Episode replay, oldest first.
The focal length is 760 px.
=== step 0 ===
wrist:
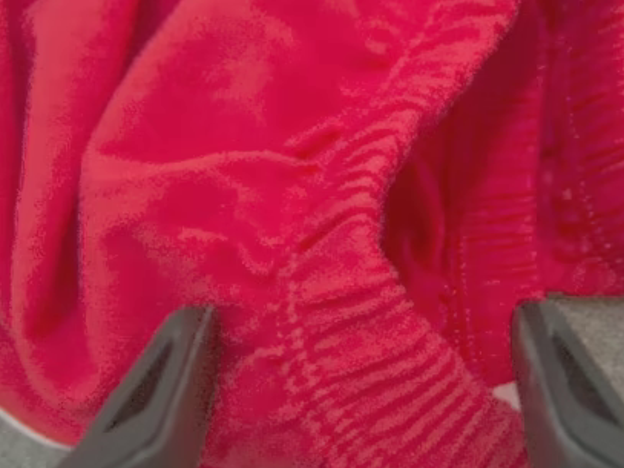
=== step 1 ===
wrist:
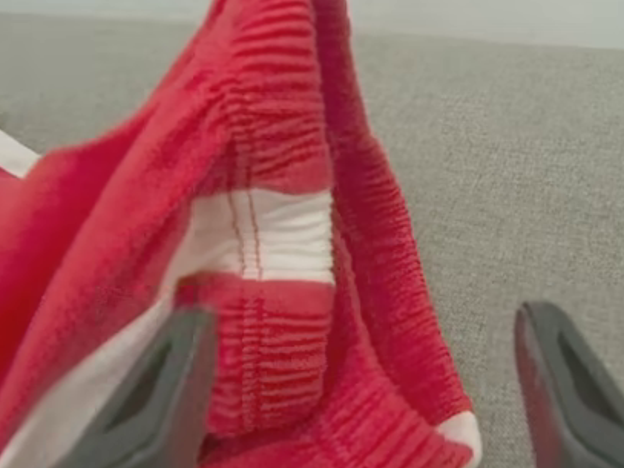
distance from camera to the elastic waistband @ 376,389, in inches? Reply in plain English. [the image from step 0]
The scene depth at the elastic waistband @ 376,389 is 4.0 inches.

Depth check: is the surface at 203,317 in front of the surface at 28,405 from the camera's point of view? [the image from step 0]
Yes.

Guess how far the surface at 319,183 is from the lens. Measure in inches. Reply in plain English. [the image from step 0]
The z-distance from the camera to the surface at 319,183 is 4.3 inches.

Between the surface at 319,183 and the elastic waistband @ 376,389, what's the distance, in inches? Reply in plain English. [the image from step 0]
The actual distance between the surface at 319,183 and the elastic waistband @ 376,389 is close to 1.2 inches.

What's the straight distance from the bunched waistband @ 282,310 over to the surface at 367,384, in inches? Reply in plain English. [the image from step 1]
The distance from the bunched waistband @ 282,310 to the surface at 367,384 is 0.9 inches.

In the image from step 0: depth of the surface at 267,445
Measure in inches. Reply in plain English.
The surface at 267,445 is at a depth of 4.2 inches.

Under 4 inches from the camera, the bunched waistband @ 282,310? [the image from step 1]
No.

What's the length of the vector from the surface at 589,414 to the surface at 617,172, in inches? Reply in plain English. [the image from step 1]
The real-world distance between the surface at 589,414 and the surface at 617,172 is approximately 7.2 inches.

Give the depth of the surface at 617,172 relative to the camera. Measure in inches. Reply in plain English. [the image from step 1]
Relative to the camera, the surface at 617,172 sits at a depth of 9.8 inches.

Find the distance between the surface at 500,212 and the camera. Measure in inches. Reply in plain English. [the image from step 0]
The estimated depth of the surface at 500,212 from the camera is 5.2 inches.

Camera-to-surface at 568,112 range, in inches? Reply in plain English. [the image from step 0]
From the lens, the surface at 568,112 is about 5.1 inches away.

